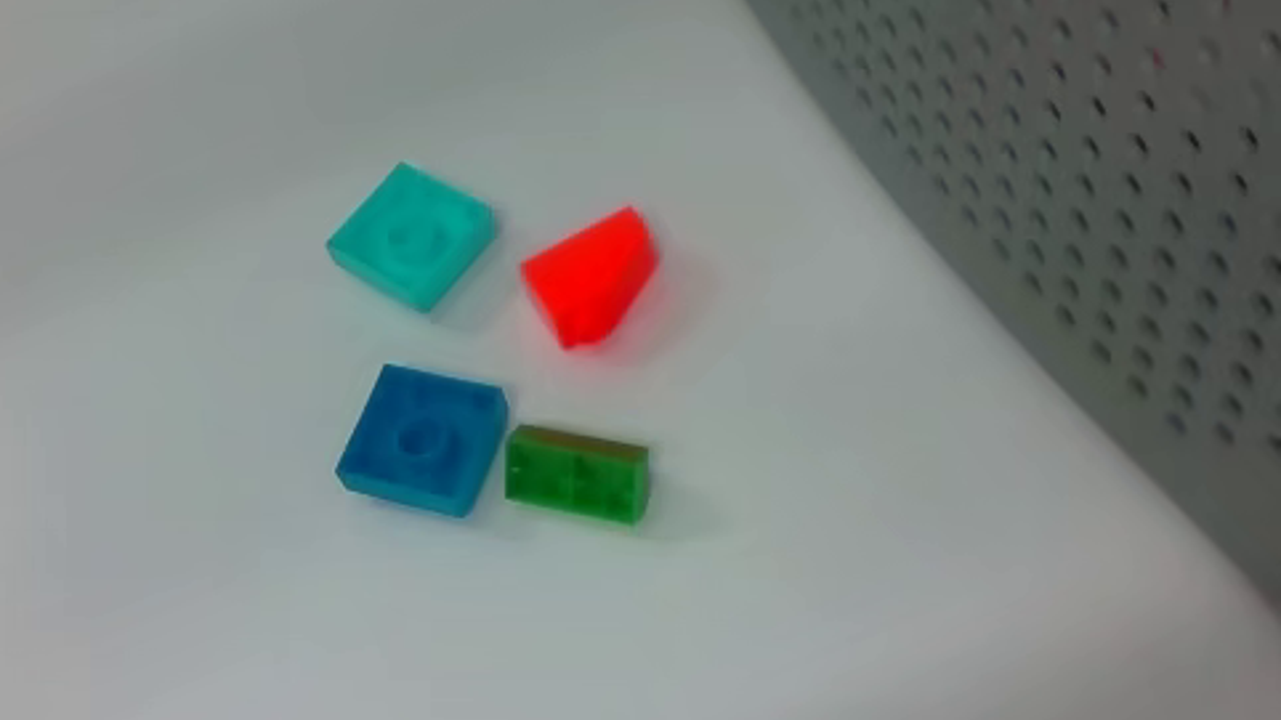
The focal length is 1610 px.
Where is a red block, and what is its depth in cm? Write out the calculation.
Pixel: (586, 280)
Edges: (542, 312), (656, 249)
Apparent size = √((656 − 542)² + (312 − 249)²) = 130 px
True size ≈ 3.3 cm
Depth = focal length × true size ÷ apparent size = 1610 × 3.3 ÷ 130 = 40.9 cm
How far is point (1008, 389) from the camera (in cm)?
35.8
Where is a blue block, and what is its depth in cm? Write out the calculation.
Pixel: (426, 434)
Edges: (357, 422), (493, 456)
Apparent size = √((493 − 357)² + (456 − 422)²) = 140 px
True size ≈ 3.4 cm
Depth = focal length × true size ÷ apparent size = 1610 × 3.4 ÷ 140 = 39.1 cm
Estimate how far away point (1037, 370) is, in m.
0.358
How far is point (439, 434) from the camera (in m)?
0.377
